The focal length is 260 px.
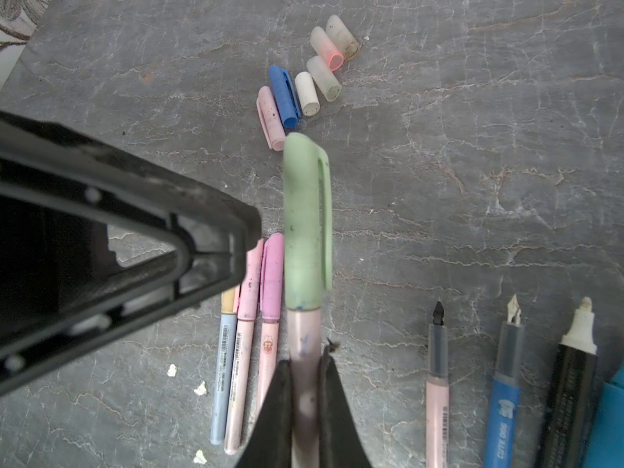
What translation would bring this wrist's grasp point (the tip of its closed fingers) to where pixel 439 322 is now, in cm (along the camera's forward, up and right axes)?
(6.9, -0.2, 8.0)

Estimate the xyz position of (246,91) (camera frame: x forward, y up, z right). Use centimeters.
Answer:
(25.5, 13.2, -6.5)

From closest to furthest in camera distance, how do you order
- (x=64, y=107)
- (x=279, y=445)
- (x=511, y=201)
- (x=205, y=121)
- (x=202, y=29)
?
(x=279, y=445), (x=511, y=201), (x=205, y=121), (x=202, y=29), (x=64, y=107)

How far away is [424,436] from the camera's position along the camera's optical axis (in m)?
0.162

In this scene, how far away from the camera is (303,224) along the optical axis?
0.090 m

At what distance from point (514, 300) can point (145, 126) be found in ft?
1.161

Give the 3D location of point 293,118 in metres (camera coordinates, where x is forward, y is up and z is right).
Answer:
(0.217, 0.090, -0.016)

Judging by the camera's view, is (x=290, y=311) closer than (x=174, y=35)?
Yes

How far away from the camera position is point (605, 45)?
0.184 m

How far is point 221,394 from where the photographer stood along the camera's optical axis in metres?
0.185

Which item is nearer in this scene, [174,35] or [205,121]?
[205,121]

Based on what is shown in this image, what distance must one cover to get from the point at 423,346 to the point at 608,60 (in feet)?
0.709

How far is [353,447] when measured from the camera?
6.3 centimetres

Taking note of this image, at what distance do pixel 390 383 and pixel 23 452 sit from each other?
1.068ft

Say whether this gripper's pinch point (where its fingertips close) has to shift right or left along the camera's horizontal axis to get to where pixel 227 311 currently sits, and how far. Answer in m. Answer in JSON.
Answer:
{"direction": "left", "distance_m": 0.059}

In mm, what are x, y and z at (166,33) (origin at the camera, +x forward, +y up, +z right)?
(306, 226, -177)

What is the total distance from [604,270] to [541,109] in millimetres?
103

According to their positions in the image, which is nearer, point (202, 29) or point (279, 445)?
point (279, 445)

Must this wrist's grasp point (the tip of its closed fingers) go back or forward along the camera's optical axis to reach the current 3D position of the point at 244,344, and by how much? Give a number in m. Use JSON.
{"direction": "forward", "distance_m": 0.092}

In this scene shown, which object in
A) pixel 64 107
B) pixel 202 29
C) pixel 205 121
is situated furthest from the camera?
pixel 64 107

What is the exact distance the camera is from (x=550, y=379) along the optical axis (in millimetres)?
154

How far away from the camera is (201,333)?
210 mm

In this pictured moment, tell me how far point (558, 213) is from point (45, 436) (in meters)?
0.430

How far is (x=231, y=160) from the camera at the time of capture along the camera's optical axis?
241mm

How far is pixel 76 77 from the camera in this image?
33.2 cm

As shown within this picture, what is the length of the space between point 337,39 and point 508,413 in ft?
0.888

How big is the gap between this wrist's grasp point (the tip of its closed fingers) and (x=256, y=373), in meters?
0.112
